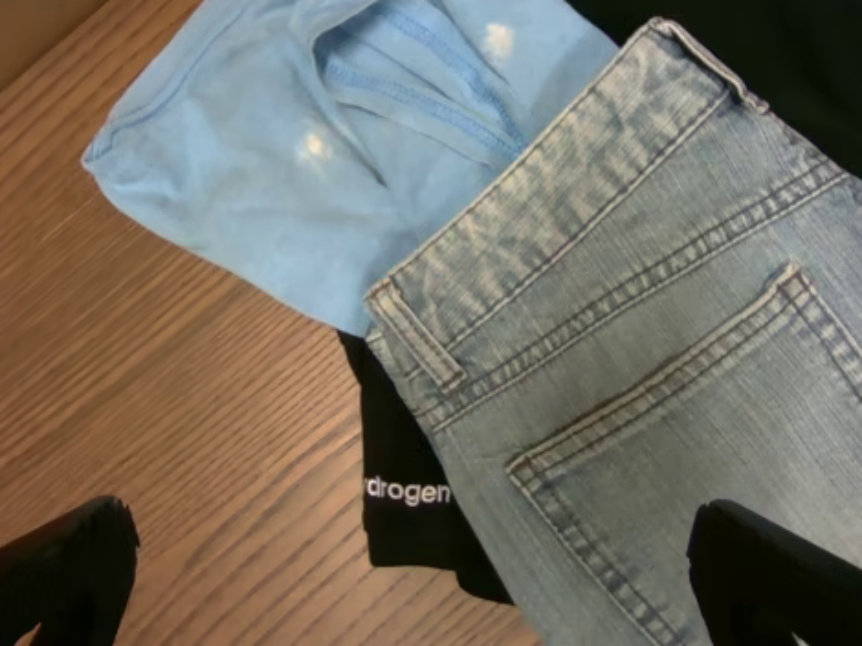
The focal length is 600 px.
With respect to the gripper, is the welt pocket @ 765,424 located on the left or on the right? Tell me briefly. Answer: My answer: right.
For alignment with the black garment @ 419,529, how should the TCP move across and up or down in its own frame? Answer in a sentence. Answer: Move the gripper 3 mm right and 123 mm down.
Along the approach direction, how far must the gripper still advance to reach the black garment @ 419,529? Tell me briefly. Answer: Looks like 125 mm.
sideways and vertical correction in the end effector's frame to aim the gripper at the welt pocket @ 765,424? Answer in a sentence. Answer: The in-plane displacement from the gripper axis to the welt pocket @ 765,424 amounts to 131 mm right and 58 mm down.
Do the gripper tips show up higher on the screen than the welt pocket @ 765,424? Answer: No.
